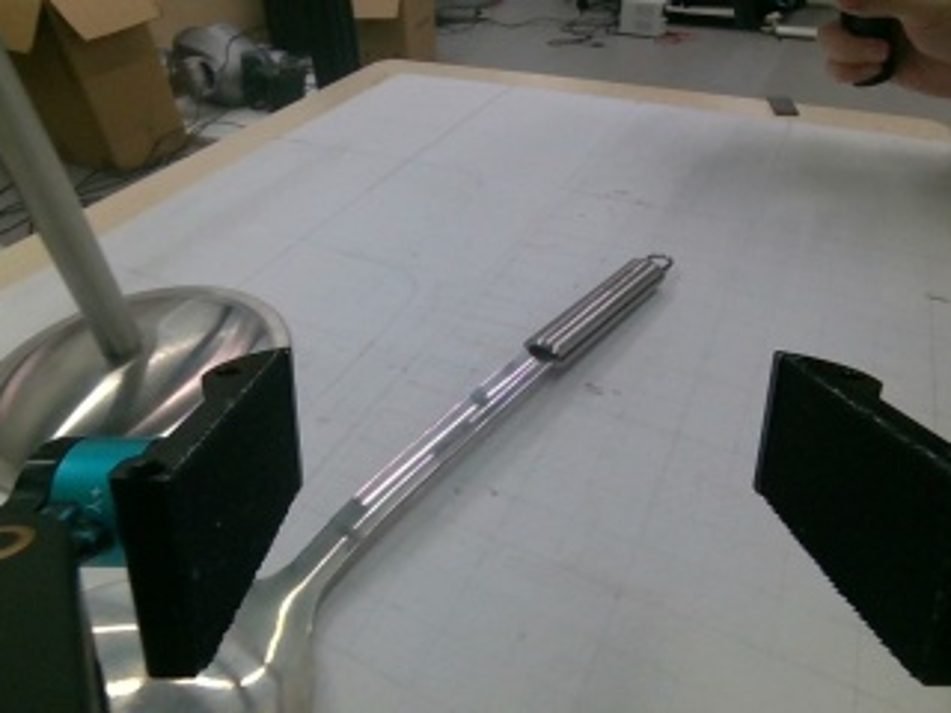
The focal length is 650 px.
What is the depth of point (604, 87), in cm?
65.6
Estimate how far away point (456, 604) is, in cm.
21.6
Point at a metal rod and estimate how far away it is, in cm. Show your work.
Pixel: (43, 194)
Opposite edges: (17, 183), (59, 160)
Apparent size = √((59 − 17)² + (183 − 160)²) = 48 px
Actual size ≈ 1.7 cm
Distance from the camera = focal length × actual size ÷ apparent size = 650 × 1.7 ÷ 48 = 23.0 cm
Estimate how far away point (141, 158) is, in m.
2.171
